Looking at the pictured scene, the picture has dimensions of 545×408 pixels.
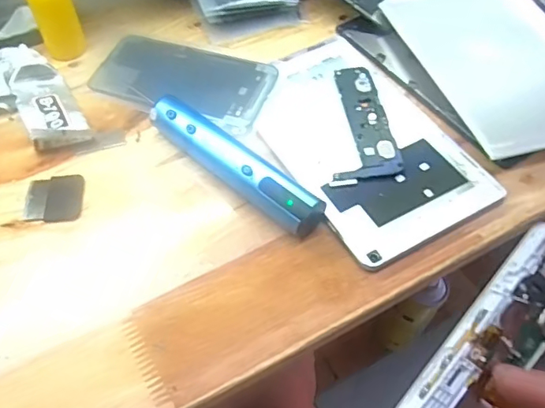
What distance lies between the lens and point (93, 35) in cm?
46.3

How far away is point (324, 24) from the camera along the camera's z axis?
47.2 cm

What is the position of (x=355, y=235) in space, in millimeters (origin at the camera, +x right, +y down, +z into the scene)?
(56, 22, 349)

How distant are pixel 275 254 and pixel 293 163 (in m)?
0.077

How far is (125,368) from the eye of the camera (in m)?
0.298

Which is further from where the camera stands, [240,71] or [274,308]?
[240,71]

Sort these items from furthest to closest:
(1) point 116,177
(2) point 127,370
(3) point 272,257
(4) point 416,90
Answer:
(4) point 416,90 → (1) point 116,177 → (3) point 272,257 → (2) point 127,370

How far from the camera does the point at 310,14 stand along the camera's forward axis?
0.479 meters

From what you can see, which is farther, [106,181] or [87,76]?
[87,76]

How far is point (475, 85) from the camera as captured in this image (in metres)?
0.417

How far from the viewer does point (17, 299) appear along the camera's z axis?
322 mm

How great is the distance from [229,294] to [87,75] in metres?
0.243

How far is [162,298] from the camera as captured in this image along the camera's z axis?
326 millimetres

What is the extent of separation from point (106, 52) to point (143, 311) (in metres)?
0.254

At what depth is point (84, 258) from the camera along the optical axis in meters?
0.340

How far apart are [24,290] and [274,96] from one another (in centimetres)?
23.7

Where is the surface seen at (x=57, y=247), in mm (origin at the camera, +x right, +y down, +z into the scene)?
(-148, 30, 344)

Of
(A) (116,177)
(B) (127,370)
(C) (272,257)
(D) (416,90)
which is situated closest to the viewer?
(B) (127,370)

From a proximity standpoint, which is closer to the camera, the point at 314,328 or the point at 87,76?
the point at 314,328

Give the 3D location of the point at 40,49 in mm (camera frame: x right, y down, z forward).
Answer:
(-208, -139, 446)

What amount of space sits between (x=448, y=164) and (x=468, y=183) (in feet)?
0.071

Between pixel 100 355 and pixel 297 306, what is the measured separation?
12.4cm

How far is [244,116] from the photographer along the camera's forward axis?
40.3cm
